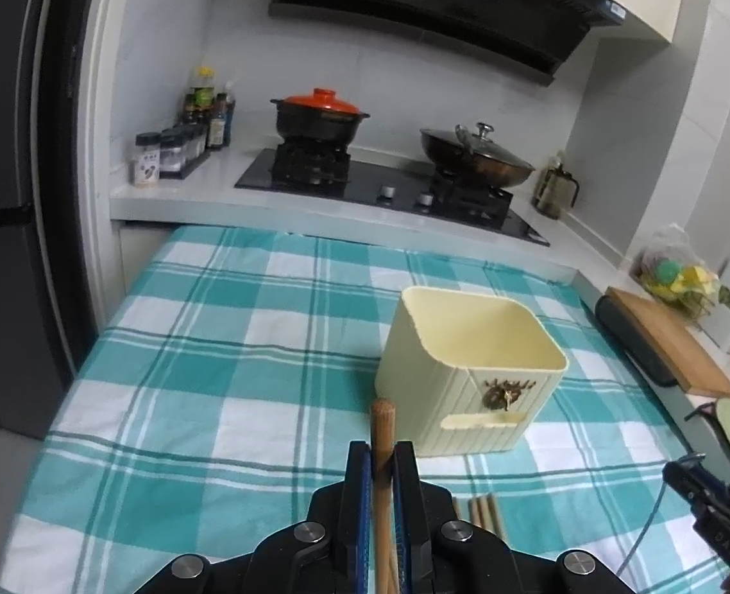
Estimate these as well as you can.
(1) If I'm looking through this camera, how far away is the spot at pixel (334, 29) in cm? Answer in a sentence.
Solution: The estimated depth of the spot at pixel (334, 29) from the camera is 101.3 cm.
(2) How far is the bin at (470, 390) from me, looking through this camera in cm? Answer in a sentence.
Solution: From where the picture was taken, the bin at (470, 390) is about 32.7 cm away.
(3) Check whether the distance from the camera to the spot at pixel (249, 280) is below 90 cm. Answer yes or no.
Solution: Yes
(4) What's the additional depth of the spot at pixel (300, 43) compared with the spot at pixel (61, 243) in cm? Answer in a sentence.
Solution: The difference in camera distance, the spot at pixel (300, 43) minus the spot at pixel (61, 243), is 41.1 cm.
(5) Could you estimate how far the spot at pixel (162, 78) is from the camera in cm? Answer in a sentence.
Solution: Seen from the camera, the spot at pixel (162, 78) lies at a depth of 76.4 cm.
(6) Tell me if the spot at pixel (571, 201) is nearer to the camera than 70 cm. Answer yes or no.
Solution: No
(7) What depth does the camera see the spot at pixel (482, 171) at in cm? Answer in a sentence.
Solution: The range from the camera to the spot at pixel (482, 171) is 91.1 cm.
